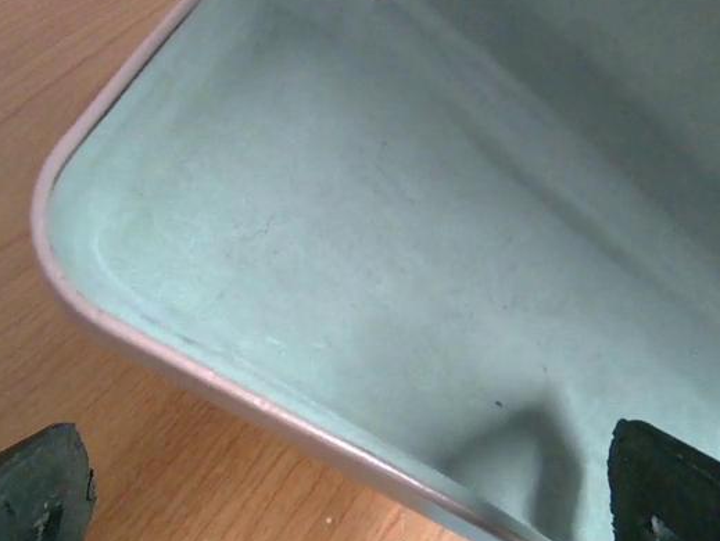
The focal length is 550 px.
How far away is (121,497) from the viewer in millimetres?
155

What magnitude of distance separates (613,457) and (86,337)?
0.499 feet

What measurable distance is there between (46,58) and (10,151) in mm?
49

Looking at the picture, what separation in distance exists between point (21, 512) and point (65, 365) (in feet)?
0.325

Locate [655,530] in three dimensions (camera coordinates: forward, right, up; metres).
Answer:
(0.084, 0.044, -0.039)

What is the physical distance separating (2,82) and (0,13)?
0.126 feet

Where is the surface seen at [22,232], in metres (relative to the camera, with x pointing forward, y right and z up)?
(0.178, -0.114, 0.013)

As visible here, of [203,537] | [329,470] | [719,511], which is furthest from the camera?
[329,470]

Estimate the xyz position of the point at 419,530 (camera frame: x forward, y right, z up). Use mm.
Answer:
(184, 20, -87)

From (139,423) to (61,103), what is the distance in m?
0.129

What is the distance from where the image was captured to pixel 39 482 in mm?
79

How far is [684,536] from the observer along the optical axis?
76 millimetres

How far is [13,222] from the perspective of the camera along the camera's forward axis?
17.8 cm

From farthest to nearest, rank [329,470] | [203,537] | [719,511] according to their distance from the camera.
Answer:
1. [329,470]
2. [203,537]
3. [719,511]

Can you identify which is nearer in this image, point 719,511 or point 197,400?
point 719,511

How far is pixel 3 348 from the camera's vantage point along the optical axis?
16.0cm

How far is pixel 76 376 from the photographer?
16.4 centimetres

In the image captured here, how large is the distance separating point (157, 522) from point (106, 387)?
0.043m

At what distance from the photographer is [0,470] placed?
72 mm

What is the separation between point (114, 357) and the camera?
17.1cm

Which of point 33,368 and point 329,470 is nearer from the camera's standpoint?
point 33,368

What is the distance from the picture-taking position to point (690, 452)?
0.259 feet
